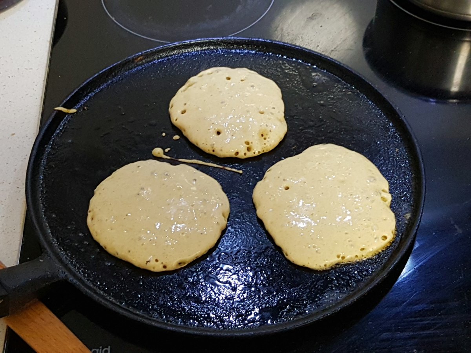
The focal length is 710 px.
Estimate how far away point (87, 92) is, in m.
0.580
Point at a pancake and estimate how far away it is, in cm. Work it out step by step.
Position in the image: (326, 207)
Opposite edges: (254, 190), (394, 223)
Apparent span = √((394 - 254)² + (223 - 190)²) = 144 px
Actual span ≈ 10.3 cm
Distance from the camera = focal length · actual span / apparent span = 710 · 10.3 / 144 = 50.8 cm
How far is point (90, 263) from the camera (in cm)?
48.7
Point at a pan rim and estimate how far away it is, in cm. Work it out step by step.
Position in the image: (212, 331)
Opposite edges: (25, 192), (424, 198)
Apparent span = √((424 - 25)² + (198 - 192)²) = 399 px
Actual span ≈ 27.2 cm
Distance from the camera = focal length · actual span / apparent span = 710 · 27.2 / 399 = 48.4 cm
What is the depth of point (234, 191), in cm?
52.8
